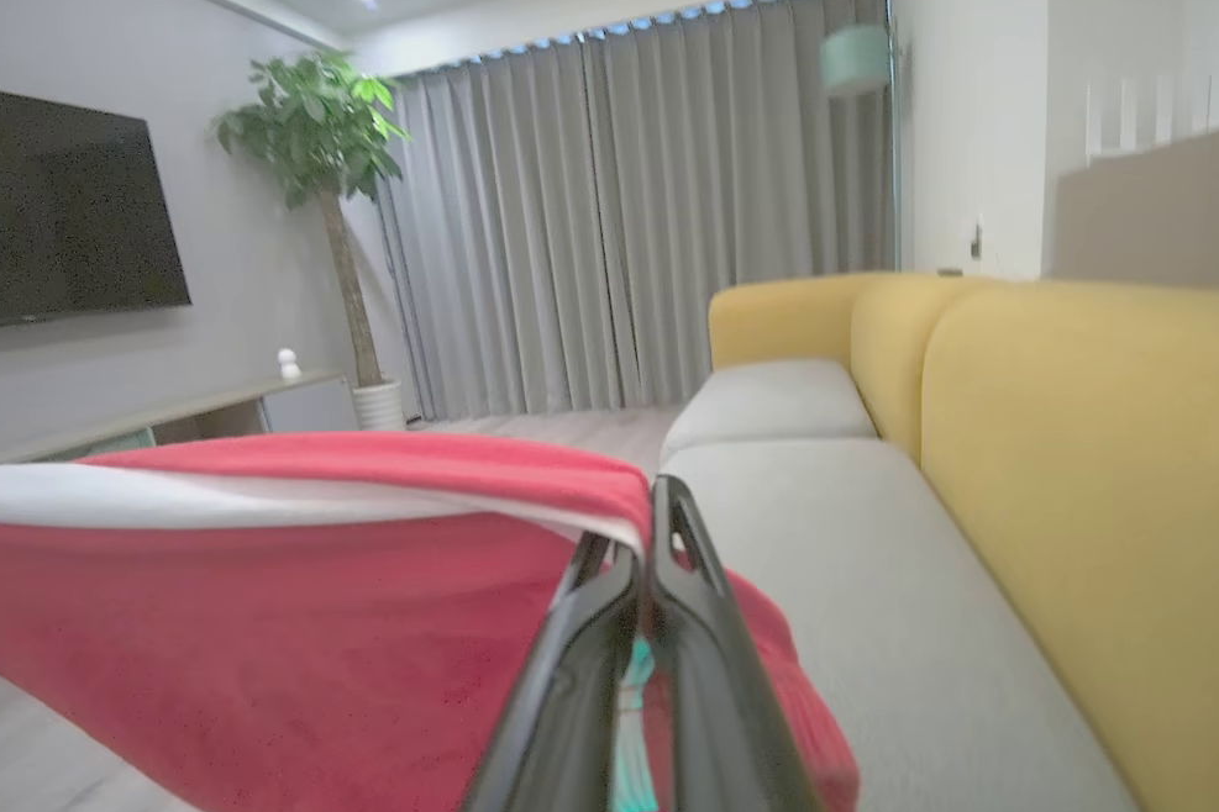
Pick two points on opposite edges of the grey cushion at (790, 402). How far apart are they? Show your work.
Real size ≈ 53.7 cm
Edge pixels: (680, 415), (859, 395)
Size in the image = √((859 - 680)² + (415 - 395)²) = 180 px
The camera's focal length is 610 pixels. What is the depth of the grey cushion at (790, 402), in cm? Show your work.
Depth = focal length × real size / size in the image = 610 × 53.7 / 180 = 182.0 cm
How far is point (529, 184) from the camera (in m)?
3.458
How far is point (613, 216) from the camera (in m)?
3.417
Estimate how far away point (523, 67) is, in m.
3.276
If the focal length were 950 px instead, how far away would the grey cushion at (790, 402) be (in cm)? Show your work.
Depth = focal length × real size / size in the image = 950 × 53.7 / 180 = 283.4 cm
